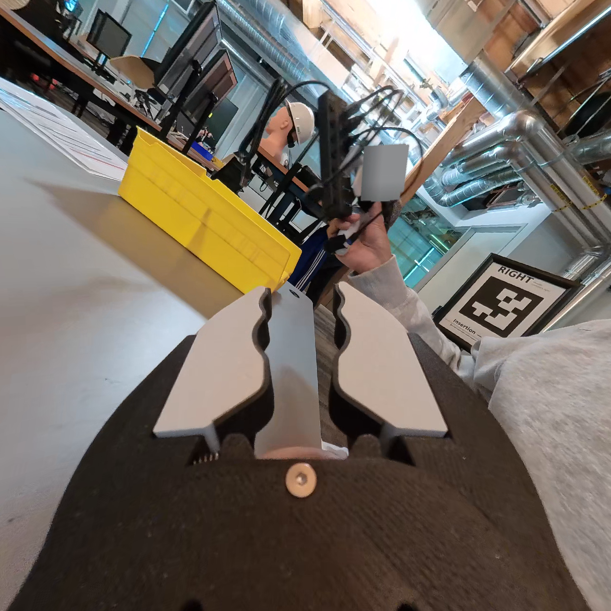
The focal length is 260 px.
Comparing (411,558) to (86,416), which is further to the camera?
(86,416)

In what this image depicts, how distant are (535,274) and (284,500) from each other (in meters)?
0.982

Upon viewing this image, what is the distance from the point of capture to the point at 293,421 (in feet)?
0.797

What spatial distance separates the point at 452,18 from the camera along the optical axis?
1.921 metres

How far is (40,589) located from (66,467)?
0.099 m

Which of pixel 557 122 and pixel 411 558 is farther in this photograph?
pixel 557 122

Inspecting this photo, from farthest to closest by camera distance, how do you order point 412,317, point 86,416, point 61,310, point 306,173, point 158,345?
point 306,173 > point 412,317 > point 158,345 > point 61,310 > point 86,416

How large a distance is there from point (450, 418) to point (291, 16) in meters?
5.504

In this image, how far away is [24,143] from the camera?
33.0 centimetres

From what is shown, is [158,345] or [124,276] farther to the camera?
[124,276]

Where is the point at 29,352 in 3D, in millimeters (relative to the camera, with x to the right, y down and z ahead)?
(-150, 26, 139)

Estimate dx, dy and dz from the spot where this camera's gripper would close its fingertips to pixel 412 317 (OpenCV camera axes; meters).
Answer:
(0.176, 0.028, 0.274)

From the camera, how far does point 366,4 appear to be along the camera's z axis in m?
3.152

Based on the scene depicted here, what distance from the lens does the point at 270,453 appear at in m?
0.193

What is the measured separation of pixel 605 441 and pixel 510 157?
2928mm

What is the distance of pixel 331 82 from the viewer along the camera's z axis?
13.017 ft

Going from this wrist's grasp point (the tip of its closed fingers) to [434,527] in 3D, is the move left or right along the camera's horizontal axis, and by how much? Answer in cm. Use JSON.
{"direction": "right", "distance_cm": 2.4}

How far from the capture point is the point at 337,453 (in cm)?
31.7

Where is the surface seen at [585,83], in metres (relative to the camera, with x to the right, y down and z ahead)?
(2.554, -2.026, 2.337)

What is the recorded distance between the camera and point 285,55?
428.1 centimetres

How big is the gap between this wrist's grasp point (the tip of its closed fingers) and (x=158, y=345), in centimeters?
13.9

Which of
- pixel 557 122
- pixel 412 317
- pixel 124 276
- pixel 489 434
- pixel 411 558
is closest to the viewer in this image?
pixel 411 558

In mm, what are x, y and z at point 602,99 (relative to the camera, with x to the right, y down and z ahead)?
(2502, -1735, 2162)

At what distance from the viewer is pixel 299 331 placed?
0.456 metres

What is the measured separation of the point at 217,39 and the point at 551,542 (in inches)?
57.39

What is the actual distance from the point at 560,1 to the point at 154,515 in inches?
147.21

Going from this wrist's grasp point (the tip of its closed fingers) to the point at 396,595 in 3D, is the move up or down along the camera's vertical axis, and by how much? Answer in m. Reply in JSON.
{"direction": "down", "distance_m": 0.051}
